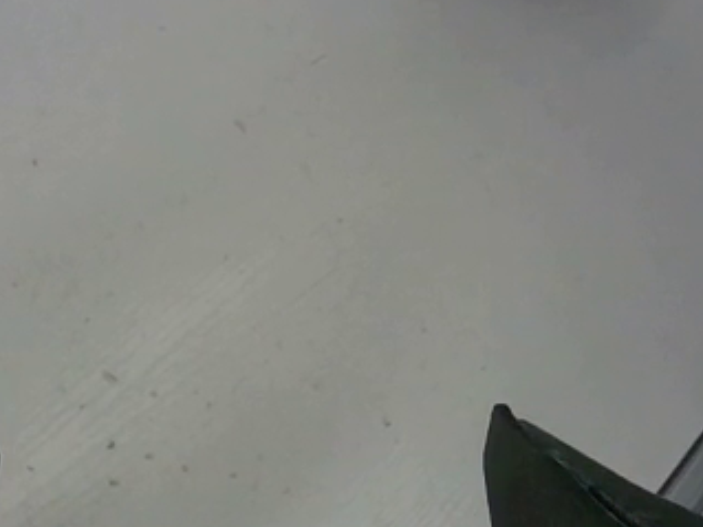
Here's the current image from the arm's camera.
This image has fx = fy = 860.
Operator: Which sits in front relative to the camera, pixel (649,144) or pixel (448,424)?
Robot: The nearer one is pixel (448,424).
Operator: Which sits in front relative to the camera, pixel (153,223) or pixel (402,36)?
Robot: The nearer one is pixel (153,223).
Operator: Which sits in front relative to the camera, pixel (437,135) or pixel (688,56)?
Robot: The nearer one is pixel (437,135).
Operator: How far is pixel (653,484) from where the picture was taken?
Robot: Its depth is about 42.6 cm.
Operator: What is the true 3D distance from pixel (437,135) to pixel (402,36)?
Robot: The distance is about 6.3 cm.
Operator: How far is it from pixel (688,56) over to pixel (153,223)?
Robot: The distance is about 35.9 cm.
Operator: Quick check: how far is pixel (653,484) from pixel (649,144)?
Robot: Around 19.9 cm, point to point.
